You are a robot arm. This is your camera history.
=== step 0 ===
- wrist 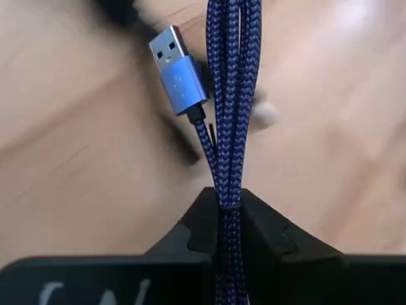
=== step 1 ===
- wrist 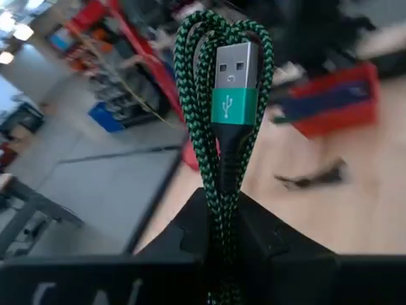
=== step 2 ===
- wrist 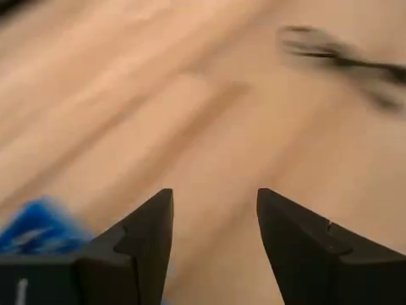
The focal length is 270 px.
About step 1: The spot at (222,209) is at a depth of 3.4 inches.
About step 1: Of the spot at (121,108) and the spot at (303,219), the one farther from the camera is the spot at (121,108).
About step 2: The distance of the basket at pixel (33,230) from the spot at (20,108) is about 6.6 inches.
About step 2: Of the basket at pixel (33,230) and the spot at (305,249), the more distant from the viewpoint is the basket at pixel (33,230).
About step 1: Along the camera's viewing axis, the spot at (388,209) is 15.2 inches out.
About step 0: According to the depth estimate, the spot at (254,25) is 3.4 inches from the camera.
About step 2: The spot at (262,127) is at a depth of 10.2 inches.
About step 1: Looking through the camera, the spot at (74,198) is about 127.9 inches away.
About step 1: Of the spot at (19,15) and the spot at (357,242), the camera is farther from the spot at (19,15).
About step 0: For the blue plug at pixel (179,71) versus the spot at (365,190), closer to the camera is the blue plug at pixel (179,71).
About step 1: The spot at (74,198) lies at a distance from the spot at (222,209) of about 140.4 inches.
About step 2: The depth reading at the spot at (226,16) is 12.9 inches.
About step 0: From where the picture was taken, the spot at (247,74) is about 3.4 inches away.
